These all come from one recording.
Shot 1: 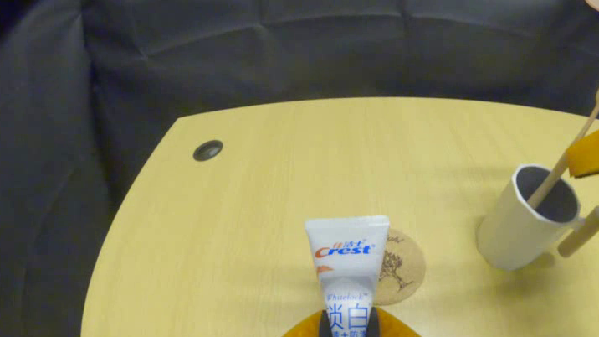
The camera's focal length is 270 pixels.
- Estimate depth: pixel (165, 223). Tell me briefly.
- Somewhere near 48.3 centimetres.
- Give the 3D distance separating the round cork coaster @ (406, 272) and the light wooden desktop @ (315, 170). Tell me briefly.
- Roughly 27.1 centimetres.
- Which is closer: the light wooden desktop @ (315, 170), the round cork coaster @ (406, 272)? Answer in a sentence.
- The round cork coaster is nearer.
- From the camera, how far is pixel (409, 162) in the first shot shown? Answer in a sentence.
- That's 48.4 centimetres.
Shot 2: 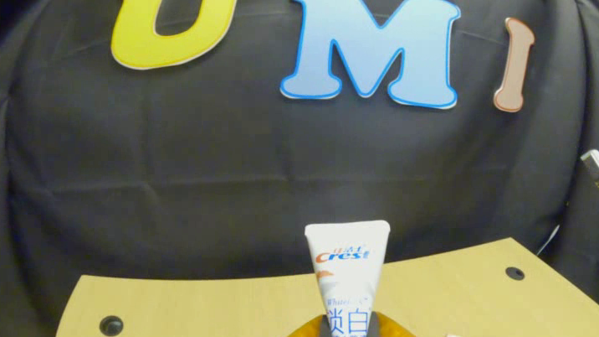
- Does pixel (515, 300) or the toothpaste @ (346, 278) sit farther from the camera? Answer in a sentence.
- That's pixel (515, 300).
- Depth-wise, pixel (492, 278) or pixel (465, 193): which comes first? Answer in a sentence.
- Pixel (492, 278) is nearer.
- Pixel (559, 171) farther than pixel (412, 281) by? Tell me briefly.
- 12.9 centimetres behind.
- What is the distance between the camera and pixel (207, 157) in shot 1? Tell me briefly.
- 60.6 centimetres or so.
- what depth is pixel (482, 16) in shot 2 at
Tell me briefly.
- Close to 47.7 centimetres.
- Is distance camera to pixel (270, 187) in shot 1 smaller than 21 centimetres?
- No.
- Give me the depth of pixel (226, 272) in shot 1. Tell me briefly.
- 38.0 centimetres or so.
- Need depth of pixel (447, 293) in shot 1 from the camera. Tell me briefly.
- Roughly 28.4 centimetres.
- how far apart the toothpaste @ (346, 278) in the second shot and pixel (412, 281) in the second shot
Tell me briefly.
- 49.0 centimetres or so.
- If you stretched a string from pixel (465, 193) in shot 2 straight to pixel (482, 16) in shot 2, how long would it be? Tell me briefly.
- ~59.6 centimetres
